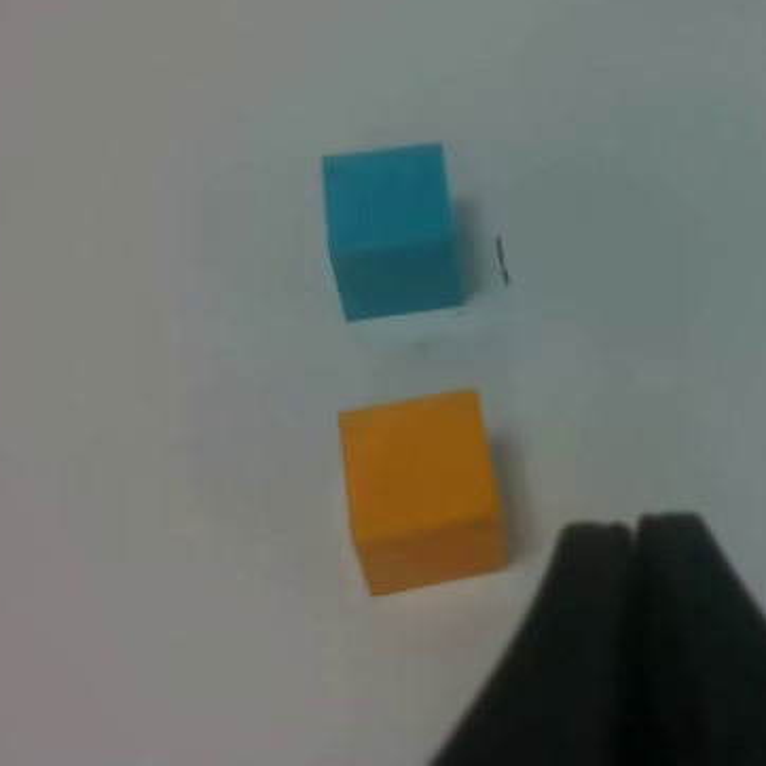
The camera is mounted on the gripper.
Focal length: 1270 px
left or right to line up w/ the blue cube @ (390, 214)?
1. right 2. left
2
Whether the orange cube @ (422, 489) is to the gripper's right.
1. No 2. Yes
1
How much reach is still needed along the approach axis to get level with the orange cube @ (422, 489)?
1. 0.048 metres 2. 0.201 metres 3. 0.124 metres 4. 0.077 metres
2
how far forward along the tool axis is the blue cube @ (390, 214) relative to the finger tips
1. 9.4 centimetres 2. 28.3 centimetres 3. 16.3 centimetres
2
